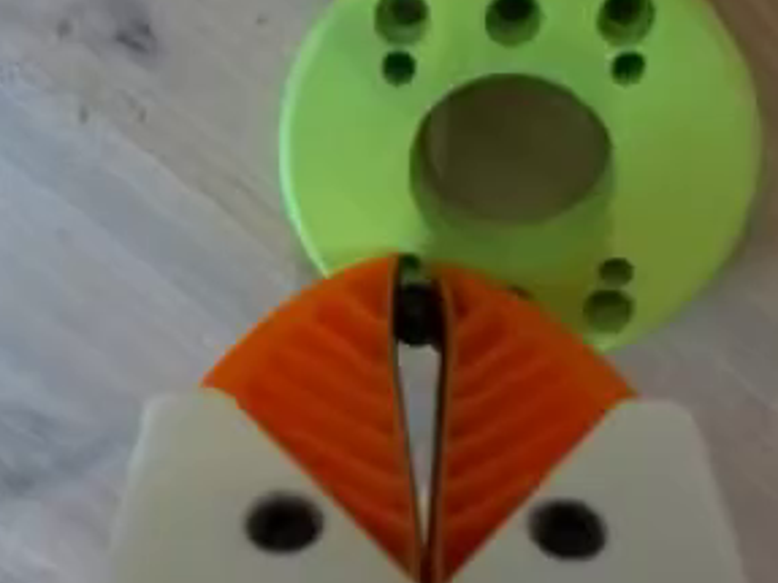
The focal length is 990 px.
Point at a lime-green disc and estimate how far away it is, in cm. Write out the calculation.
Pixel: (660, 101)
Edge pixels: (300, 53), (757, 178)
Span in pixels = √((757 - 300)² + (178 - 53)²) = 474 px
Real span ≈ 9.3 cm
Distance = focal length · real span / span in pixels = 990 · 9.3 / 474 = 19.4 cm
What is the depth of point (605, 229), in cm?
20.3
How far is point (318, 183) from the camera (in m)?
0.200
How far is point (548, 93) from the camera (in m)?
0.207
